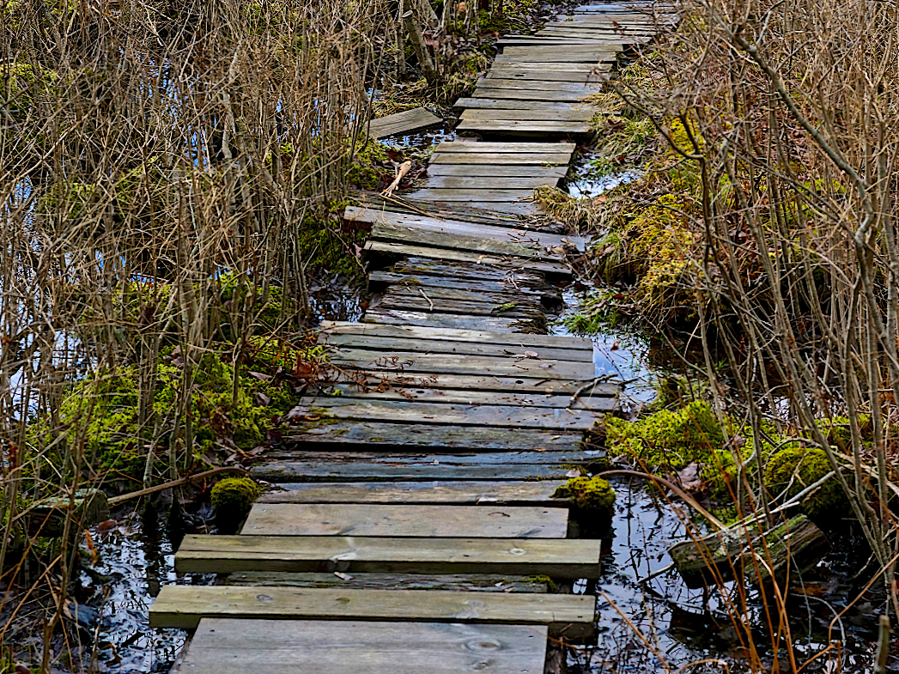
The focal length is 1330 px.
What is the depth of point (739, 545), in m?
3.31
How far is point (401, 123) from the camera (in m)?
6.21
